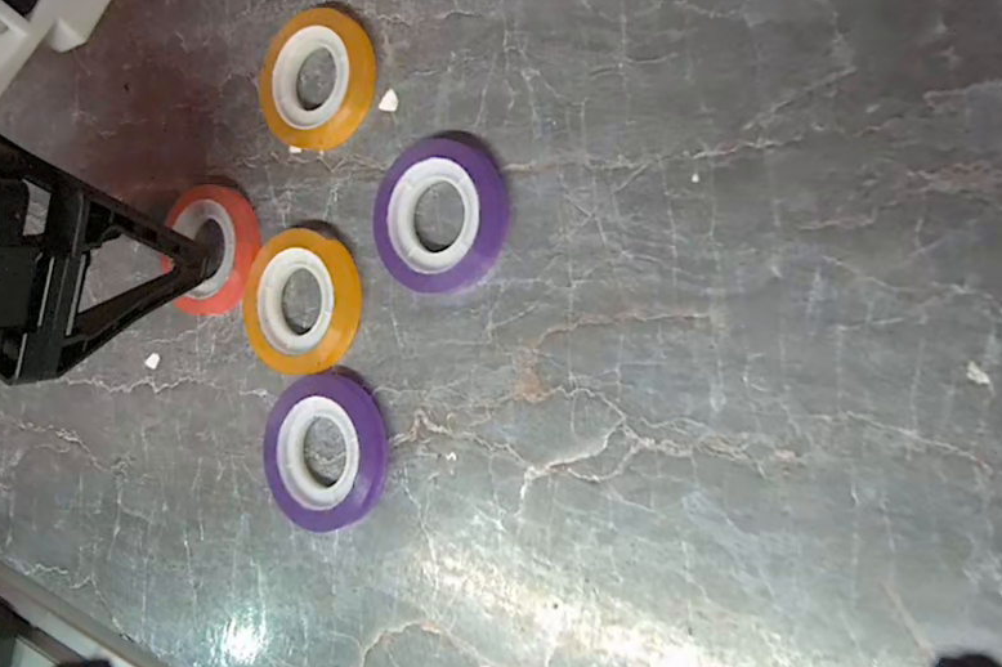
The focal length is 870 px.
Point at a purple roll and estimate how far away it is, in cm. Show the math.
Position in the image: (441, 162)
Edge pixels: (441, 137), (441, 292)
Apparent size = 292 - 137 = 155 px
Real size: about 5.3 cm
Depth = focal length * real size / apparent size = 870 * 5.3 / 155 = 29.7 cm
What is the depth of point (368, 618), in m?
0.322
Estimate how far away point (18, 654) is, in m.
0.410
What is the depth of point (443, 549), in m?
0.310
